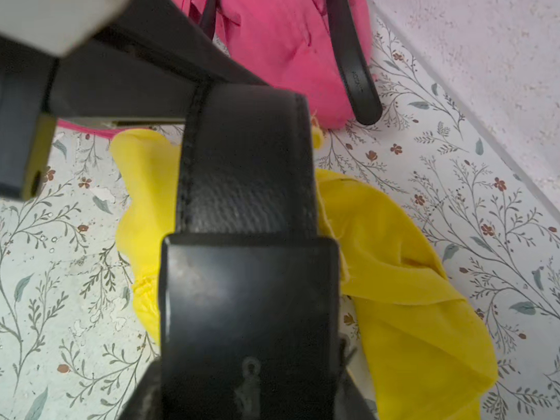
- Depth reading at pixel (195,356), in inches?
- 3.2 inches
- How far off is pixel (186,251) from whoever took this picture, in inches?
- 3.2 inches
- What is the true 3D distance from pixel (195,356) to pixel (186,251), in inches?
- 0.9 inches
